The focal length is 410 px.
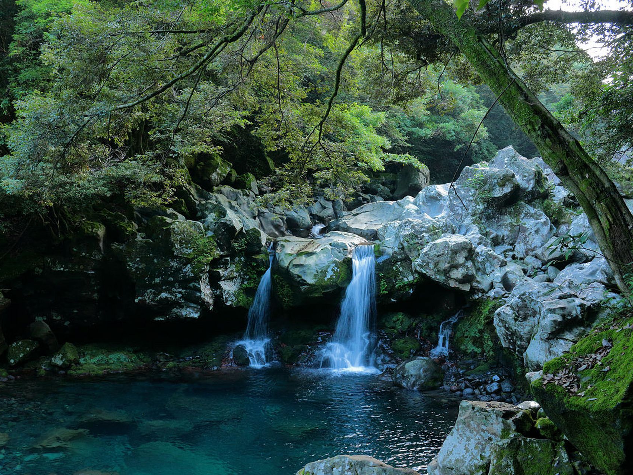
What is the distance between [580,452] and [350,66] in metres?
8.58

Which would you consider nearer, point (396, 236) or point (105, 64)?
point (105, 64)

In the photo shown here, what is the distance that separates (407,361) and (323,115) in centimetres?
680

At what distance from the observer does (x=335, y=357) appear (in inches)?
501

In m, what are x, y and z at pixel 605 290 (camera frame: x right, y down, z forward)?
(5.80, 1.05, 8.41)

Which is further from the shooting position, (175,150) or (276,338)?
(276,338)

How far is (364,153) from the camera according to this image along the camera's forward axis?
12719 millimetres

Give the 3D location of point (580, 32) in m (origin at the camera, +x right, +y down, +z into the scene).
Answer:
(4.58, -3.56, 7.27)

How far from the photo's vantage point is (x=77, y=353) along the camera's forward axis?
39.4 ft

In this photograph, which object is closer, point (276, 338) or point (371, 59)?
point (371, 59)

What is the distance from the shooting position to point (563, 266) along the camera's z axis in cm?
1193

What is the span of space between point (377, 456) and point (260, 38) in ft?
25.4

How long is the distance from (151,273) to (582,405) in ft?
37.6

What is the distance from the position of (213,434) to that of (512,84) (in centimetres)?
775

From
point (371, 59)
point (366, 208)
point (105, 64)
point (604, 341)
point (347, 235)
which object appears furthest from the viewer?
point (366, 208)

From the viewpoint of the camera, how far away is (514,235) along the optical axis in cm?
1437

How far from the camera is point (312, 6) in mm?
9117

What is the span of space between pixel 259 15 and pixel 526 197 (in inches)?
479

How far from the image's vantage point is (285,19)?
5827mm

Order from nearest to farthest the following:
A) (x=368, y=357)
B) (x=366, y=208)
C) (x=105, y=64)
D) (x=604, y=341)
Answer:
(x=604, y=341) → (x=105, y=64) → (x=368, y=357) → (x=366, y=208)

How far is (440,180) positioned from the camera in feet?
91.4

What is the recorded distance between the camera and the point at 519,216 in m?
14.6

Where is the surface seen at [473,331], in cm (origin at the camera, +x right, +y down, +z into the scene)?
(439, 264, 1166)
